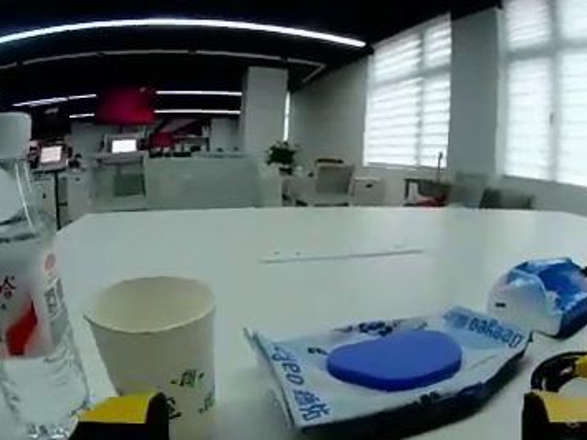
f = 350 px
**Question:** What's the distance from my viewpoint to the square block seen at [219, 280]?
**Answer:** There isn't a square block in this view.

